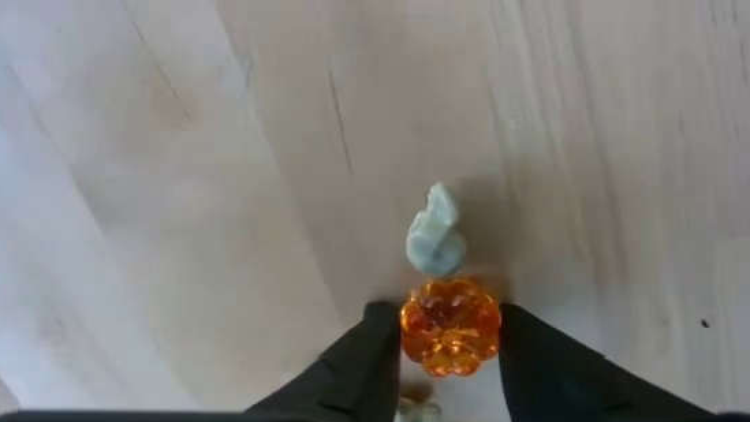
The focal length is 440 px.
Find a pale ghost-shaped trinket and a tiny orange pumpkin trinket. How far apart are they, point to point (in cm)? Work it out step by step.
Pale ghost-shaped trinket: at (437, 234), depth ~ 8.8 cm
Tiny orange pumpkin trinket: at (450, 325), depth ~ 8.7 cm
Gap in the image plane ~ 1.8 cm
Depth gap = 8.8 - 8.7 = 0.1 cm
Total distance = sqrt(gap in the image plane**2 + depth gap**2) = sqrt(1.8**2 + 0.1**2) = 1.8 cm
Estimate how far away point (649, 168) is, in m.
0.086
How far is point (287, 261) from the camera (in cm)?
9.1
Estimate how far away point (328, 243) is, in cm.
9.0
